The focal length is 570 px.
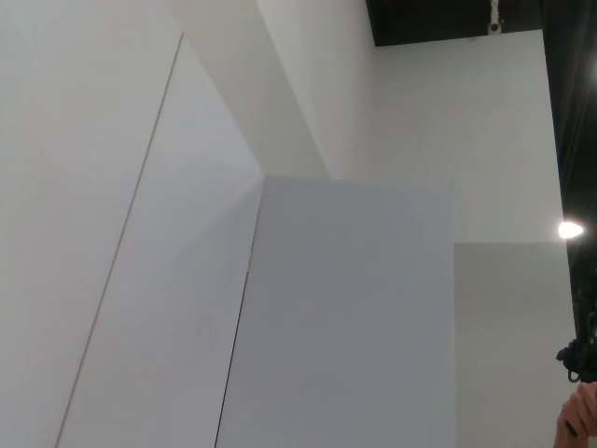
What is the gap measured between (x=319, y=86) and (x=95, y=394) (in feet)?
4.56

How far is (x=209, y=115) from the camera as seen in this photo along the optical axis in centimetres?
97.1

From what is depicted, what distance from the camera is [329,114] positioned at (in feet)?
6.42

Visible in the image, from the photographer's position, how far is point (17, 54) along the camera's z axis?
1.804ft

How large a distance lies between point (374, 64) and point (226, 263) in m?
1.95

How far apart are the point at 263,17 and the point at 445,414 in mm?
950

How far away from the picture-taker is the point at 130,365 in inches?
28.53

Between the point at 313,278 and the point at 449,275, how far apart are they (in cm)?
25.3

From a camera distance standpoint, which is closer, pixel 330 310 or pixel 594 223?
pixel 330 310

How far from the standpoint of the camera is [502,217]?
212.1 centimetres

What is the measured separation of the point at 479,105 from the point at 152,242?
1968 millimetres

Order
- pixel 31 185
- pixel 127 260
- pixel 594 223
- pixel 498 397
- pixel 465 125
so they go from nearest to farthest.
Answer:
pixel 31 185
pixel 127 260
pixel 498 397
pixel 465 125
pixel 594 223

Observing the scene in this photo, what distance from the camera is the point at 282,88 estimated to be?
4.846 ft

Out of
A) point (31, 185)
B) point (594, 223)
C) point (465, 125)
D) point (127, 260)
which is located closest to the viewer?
point (31, 185)

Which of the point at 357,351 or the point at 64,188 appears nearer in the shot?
the point at 64,188

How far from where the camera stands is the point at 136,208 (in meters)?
0.74

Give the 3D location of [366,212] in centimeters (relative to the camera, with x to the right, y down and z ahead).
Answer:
(15.1, -2.9, 116.1)

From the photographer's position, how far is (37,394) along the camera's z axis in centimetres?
56.8

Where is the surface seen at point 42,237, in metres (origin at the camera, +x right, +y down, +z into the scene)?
(-0.252, 0.011, 0.578)

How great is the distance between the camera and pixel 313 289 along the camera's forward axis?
1.08 m

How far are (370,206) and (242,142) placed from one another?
29.3cm

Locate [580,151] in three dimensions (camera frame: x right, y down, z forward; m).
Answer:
(2.238, -0.582, 4.457)

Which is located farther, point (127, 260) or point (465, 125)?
point (465, 125)
